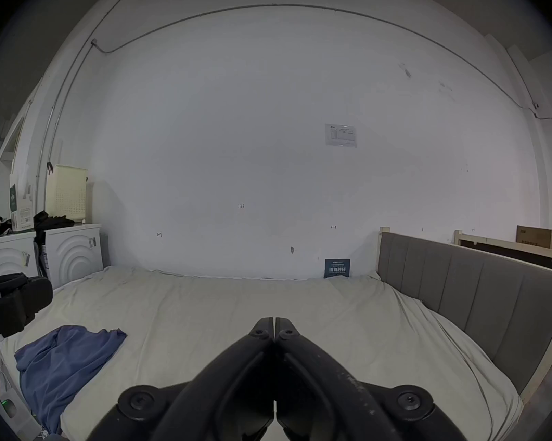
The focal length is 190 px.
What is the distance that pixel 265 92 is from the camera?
121.8 cm

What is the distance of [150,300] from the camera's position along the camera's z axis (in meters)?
0.718

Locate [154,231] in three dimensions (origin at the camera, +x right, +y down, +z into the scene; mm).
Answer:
(-905, 68, 1267)

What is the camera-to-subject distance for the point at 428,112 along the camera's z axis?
3.840 ft

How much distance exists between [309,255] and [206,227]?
70.8cm

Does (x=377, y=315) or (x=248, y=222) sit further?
(x=248, y=222)

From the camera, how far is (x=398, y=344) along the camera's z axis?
0.430m

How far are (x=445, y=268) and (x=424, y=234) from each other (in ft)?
2.810

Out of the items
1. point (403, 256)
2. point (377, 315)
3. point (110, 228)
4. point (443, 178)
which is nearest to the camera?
point (377, 315)

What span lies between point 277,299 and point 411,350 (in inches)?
23.97

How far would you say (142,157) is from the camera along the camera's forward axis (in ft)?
4.144

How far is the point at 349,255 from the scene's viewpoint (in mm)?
1222

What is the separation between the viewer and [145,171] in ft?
4.148

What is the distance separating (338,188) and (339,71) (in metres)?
0.971

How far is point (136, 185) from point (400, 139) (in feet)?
6.719

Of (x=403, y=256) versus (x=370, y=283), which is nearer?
(x=403, y=256)

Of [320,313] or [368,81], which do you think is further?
[368,81]

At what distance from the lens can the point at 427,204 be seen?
119.4 centimetres

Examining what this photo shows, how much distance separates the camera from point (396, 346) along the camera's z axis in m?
0.424

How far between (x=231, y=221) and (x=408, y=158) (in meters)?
1.360

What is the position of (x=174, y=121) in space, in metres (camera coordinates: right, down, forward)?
(-0.775, -0.771, 1.248)

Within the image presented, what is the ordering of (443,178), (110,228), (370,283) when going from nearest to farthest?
(370,283)
(443,178)
(110,228)

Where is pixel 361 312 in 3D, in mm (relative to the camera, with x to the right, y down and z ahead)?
(337, 359, 656)
